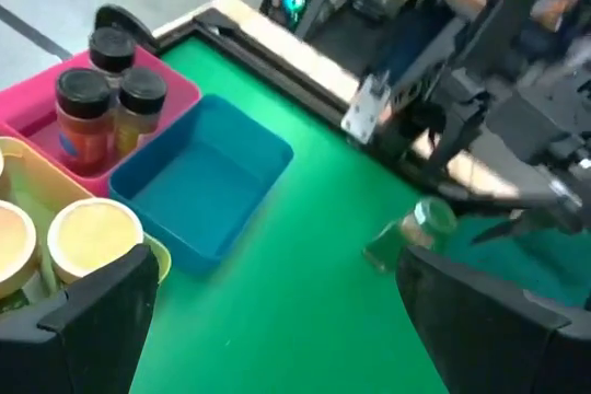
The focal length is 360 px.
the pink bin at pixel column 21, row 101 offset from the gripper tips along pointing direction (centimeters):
25.1
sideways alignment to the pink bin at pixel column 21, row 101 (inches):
8.8 left
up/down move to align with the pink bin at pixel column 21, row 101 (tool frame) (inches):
1.2 up
